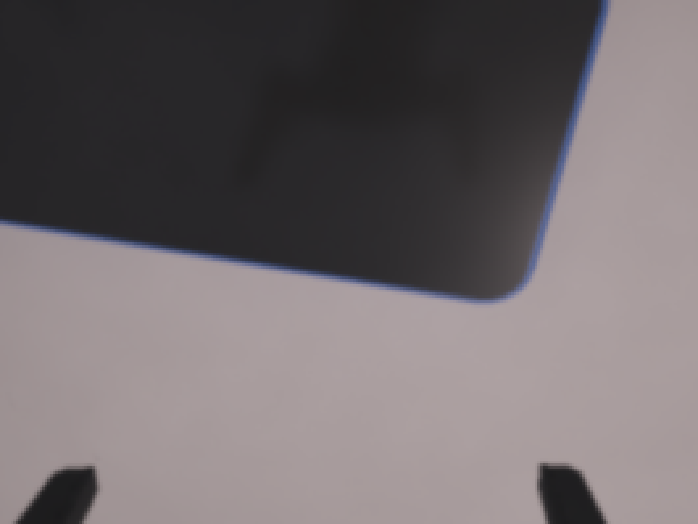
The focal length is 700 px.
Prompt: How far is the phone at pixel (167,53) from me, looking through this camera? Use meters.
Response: Approximately 0.131 m

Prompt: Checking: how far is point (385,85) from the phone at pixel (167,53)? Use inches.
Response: Approximately 1.7 in

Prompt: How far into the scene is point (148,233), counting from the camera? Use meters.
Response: Approximately 0.149 m

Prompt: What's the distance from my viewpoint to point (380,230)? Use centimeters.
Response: Approximately 14.6 cm

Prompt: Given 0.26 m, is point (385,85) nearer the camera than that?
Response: Yes

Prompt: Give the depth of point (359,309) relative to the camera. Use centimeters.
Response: Approximately 16.5 cm

